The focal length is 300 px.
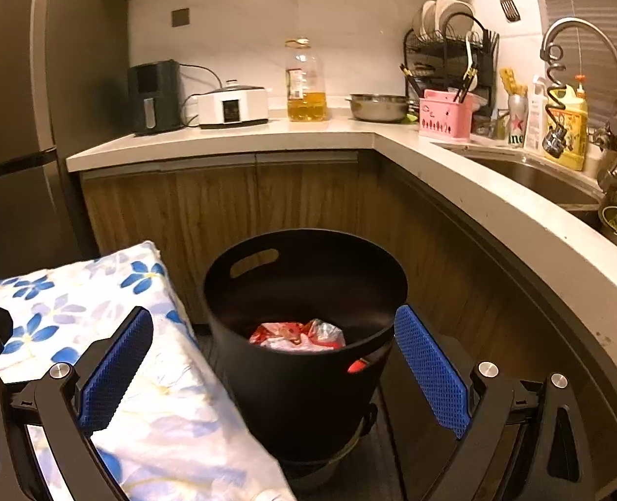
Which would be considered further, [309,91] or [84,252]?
[309,91]

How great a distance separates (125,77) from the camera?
99.5cm

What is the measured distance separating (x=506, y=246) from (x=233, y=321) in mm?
363

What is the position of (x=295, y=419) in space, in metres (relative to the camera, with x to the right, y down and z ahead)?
(-0.008, 0.178, 0.278)

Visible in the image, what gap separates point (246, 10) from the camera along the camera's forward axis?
3.177 ft

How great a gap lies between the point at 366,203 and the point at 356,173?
95 millimetres

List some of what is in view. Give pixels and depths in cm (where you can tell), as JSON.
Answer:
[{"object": "L-shaped counter", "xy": [228, 138], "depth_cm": 74.4}, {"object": "air fryer", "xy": [155, 97], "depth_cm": 91.0}, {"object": "sink", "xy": [537, 173]}, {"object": "oil bottle", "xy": [304, 83], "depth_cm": 97.9}, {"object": "black round bin", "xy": [301, 355], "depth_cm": 21.9}, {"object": "blue-flowered cloth", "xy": [159, 407], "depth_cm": 23.7}]

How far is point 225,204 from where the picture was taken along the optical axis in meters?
0.845

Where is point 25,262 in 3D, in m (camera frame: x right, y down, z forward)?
(-1.034, 0.076, 0.732)

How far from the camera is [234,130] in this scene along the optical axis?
86.0cm

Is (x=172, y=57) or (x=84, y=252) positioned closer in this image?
(x=84, y=252)

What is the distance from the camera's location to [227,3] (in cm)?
94.0

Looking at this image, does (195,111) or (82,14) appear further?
(195,111)

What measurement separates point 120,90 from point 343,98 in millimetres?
1008

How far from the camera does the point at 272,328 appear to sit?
42.7 centimetres

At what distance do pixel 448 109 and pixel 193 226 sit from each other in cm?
81.0

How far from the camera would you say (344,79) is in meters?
1.167

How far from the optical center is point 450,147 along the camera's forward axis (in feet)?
2.188
